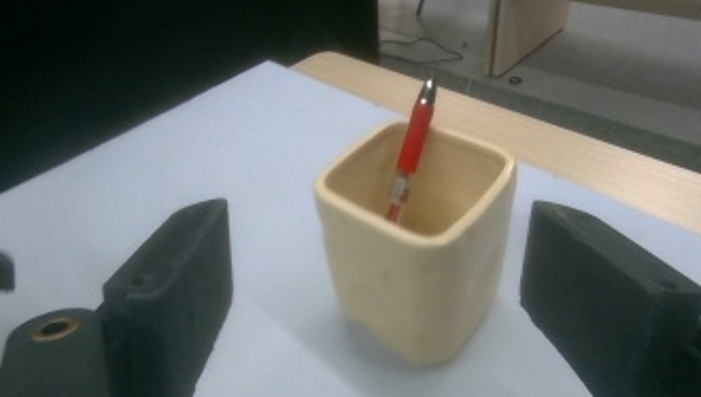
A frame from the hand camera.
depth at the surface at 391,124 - 10.5in.
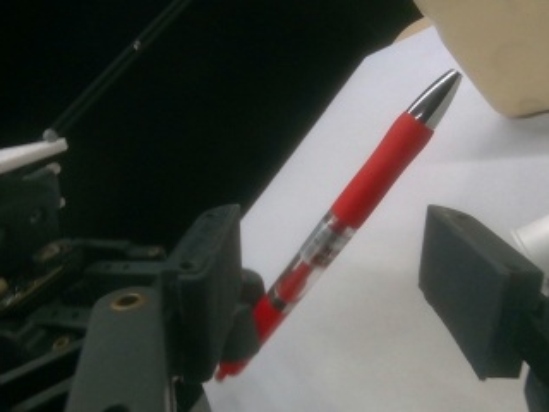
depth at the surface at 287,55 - 53.2in.
